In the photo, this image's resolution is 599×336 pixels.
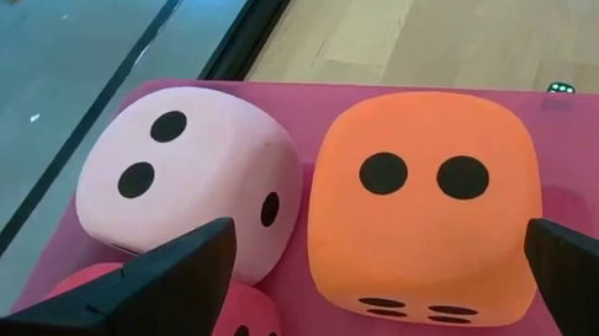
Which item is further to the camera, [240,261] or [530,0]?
[530,0]

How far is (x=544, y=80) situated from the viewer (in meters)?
0.24

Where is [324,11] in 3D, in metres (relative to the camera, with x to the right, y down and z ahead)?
(0.022, -0.129, 0.328)

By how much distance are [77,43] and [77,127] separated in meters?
0.46

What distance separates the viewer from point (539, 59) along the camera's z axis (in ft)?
0.82

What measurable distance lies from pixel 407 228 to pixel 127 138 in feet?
0.43

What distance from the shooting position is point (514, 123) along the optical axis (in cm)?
13.6

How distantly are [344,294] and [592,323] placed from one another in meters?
0.08

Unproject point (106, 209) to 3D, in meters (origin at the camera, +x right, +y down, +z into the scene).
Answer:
(-0.079, 0.017, 0.173)

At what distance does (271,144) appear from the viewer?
184 mm

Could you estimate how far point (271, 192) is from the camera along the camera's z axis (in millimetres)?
186

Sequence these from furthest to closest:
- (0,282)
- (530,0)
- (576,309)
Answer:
(0,282) → (530,0) → (576,309)

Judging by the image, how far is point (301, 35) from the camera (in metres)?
0.32

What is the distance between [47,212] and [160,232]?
1.44 meters

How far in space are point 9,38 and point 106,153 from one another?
7.153ft

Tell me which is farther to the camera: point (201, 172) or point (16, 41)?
point (16, 41)

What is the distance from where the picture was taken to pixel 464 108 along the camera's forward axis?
0.14 m

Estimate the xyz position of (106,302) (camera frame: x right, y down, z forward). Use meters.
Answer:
(-0.030, 0.021, 0.066)

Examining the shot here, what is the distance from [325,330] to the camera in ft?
0.68

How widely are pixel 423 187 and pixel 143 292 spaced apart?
9.5 cm

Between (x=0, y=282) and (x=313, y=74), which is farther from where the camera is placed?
(x=0, y=282)

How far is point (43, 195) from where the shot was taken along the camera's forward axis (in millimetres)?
1416

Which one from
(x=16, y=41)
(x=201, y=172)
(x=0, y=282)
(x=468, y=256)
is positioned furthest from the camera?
(x=16, y=41)
